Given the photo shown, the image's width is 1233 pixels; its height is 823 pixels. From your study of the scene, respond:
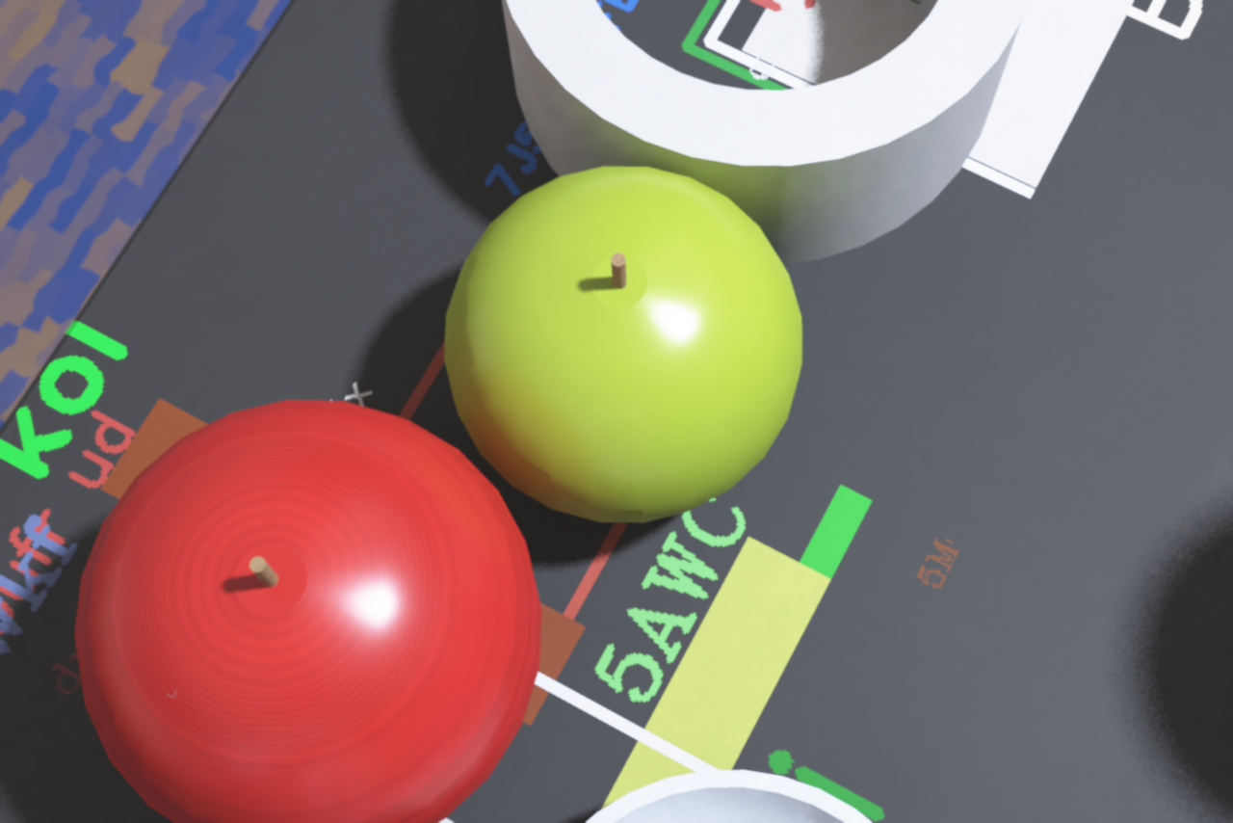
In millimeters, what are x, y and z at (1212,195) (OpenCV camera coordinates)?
(127, -46, 398)

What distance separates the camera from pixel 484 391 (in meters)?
0.337

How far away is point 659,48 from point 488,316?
0.105 meters

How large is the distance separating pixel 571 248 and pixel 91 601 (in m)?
0.102

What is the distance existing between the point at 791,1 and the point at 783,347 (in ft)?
0.360

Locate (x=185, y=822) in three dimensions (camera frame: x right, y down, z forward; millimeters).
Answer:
(-73, 69, 315)

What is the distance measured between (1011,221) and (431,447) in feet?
0.475

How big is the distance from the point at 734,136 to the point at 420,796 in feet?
0.441

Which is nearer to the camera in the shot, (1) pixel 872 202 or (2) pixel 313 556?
(2) pixel 313 556

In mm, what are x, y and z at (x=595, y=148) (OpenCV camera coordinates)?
(-4, -52, 370)

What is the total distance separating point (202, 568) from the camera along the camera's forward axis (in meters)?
0.301

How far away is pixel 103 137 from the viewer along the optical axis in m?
1.430

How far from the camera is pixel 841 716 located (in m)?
0.365

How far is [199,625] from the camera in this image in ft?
0.979

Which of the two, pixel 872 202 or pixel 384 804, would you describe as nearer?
pixel 384 804

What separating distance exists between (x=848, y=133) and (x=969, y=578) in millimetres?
92

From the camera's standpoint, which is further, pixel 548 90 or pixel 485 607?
pixel 548 90

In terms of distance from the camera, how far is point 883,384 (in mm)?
386

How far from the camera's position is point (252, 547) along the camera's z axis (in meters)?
0.301

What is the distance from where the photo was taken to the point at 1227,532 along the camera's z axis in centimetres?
37.5

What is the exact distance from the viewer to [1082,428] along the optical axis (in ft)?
1.254
